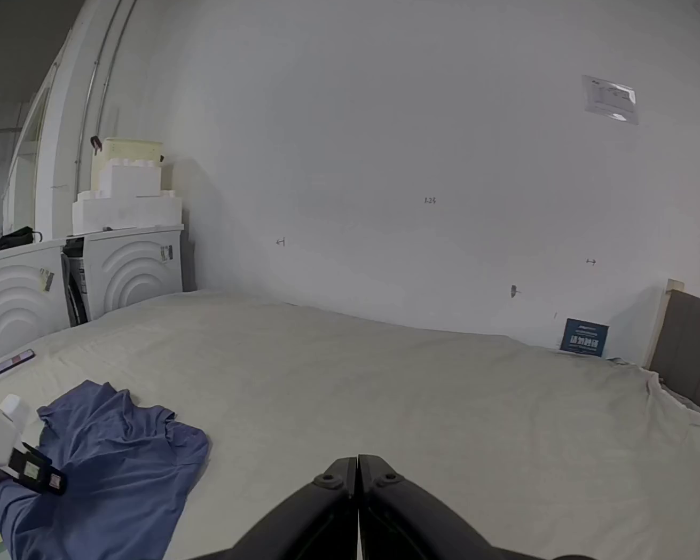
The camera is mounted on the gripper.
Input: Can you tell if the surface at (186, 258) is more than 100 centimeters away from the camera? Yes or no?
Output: yes
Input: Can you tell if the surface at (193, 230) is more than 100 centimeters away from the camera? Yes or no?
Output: yes
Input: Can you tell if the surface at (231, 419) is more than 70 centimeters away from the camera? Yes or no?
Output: no
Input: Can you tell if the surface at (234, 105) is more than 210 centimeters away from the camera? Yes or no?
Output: no
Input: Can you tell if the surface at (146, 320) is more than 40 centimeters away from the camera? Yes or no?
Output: yes
